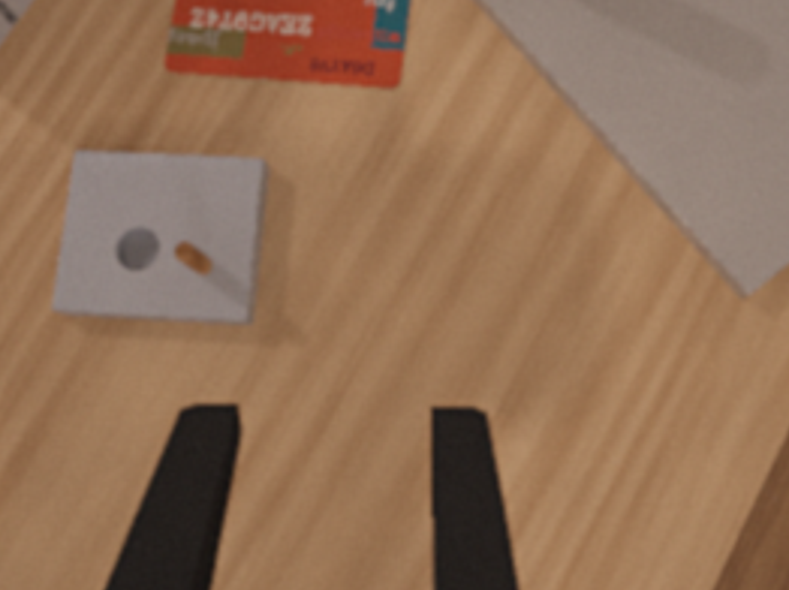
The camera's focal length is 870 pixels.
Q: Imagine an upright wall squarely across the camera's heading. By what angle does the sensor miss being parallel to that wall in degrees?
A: 77
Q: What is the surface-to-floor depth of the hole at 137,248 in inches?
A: 0.3
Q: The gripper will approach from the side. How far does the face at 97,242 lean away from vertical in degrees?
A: 90
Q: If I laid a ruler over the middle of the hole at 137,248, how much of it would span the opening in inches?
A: 0.6
